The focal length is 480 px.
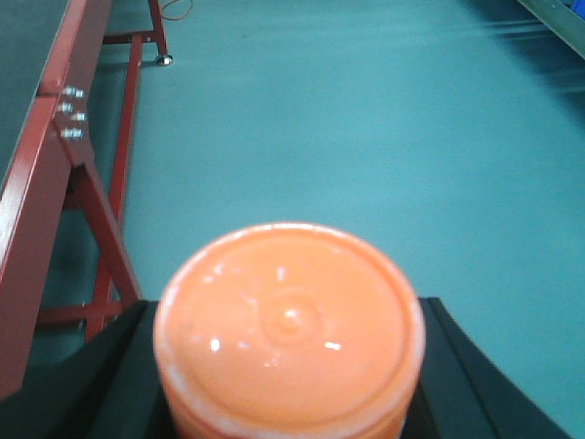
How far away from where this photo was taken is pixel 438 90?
6.663 feet

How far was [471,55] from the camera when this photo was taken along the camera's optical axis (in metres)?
2.207

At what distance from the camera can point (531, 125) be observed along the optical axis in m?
1.886

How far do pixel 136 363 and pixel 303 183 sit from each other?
156.8 centimetres

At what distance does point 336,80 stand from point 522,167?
823 millimetres

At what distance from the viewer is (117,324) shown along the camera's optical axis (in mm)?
115

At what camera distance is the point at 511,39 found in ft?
7.550

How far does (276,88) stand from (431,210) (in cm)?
85.6

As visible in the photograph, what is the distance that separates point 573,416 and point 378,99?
1282 millimetres

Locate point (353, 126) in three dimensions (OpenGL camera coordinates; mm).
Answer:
(235, 365, -1872)

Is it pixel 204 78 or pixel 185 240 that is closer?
pixel 185 240

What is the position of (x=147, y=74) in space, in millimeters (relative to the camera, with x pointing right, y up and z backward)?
(-636, 639, -2087)

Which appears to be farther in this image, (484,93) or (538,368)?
(484,93)

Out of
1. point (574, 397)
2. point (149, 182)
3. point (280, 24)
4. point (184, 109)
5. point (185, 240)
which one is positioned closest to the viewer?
point (574, 397)

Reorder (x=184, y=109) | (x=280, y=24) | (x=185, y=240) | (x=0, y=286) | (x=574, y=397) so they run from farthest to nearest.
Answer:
(x=280, y=24) → (x=184, y=109) → (x=185, y=240) → (x=574, y=397) → (x=0, y=286)

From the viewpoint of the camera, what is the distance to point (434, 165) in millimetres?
1737

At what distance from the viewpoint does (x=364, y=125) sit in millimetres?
1877

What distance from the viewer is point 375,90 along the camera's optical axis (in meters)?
2.026

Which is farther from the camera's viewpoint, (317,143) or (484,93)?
(484,93)

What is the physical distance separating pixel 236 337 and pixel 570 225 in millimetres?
1721

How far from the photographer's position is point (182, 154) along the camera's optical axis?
1.751m

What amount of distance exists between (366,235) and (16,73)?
1.061 meters

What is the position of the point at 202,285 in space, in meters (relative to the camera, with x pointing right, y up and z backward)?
(-0.019, -0.014, -0.103)
